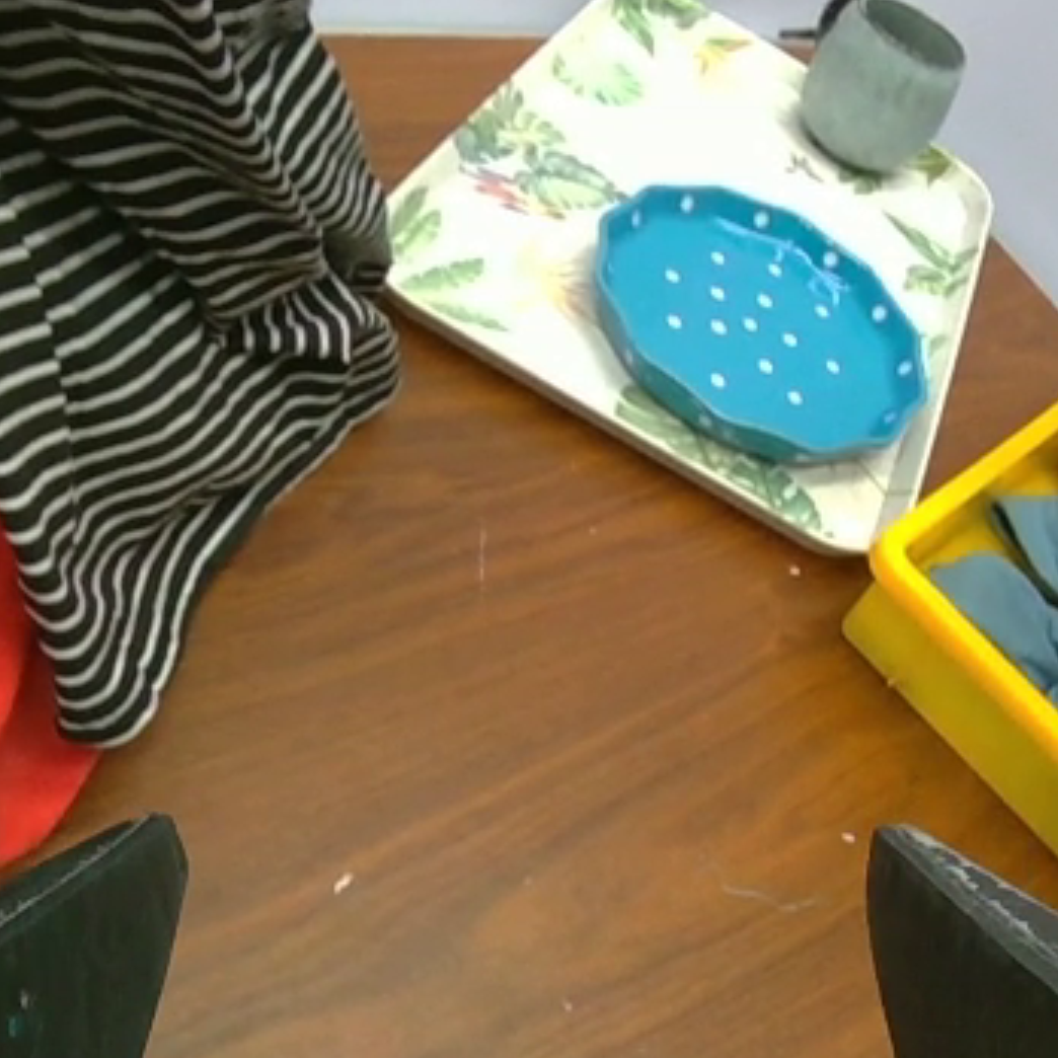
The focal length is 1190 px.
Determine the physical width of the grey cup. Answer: 0.093 m
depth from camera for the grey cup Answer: 0.744 m
